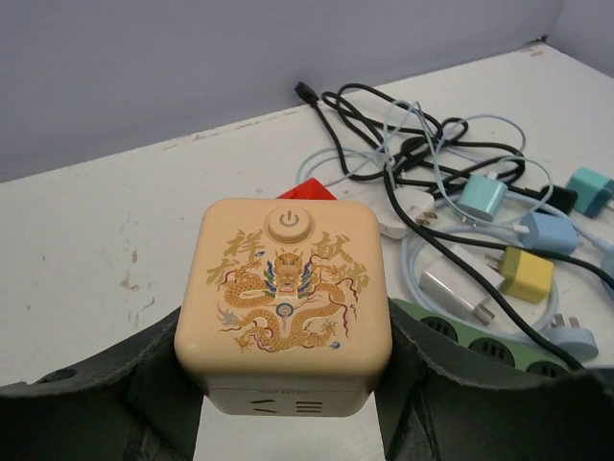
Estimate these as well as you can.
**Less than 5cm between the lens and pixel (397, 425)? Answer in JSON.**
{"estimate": false}

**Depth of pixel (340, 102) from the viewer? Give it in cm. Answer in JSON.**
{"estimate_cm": 55.7}

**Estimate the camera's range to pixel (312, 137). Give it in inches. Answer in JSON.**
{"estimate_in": 20.9}

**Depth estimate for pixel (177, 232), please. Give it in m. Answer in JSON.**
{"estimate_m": 0.423}

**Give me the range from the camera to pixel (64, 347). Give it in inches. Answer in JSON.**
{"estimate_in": 13.3}

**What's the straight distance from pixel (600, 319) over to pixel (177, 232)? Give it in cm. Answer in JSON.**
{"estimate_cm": 43.6}

